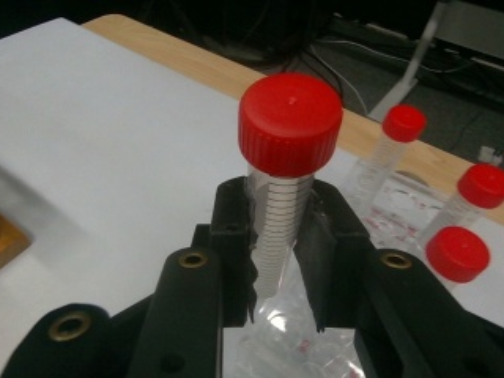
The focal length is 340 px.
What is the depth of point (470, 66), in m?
1.681
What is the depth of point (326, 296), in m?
0.078
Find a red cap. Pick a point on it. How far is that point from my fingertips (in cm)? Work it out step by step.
Where the fingertips would meet: pixel (267, 208), depth ≈ 11.2 cm
Red cap: pixel (290, 107), depth ≈ 5.5 cm
Ahead = object depth - fingertip depth = 5.5 - 11.2 = -5.7 cm
Right of the fingertips ≈ -0.1 cm
Down from the fingertips ≈ -2.0 cm
Total distance = √(ahead² + right² + down²) = √((-5.7)² + (-0.1)² + (-2.0)²) = 6.0 cm
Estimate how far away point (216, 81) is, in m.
0.467
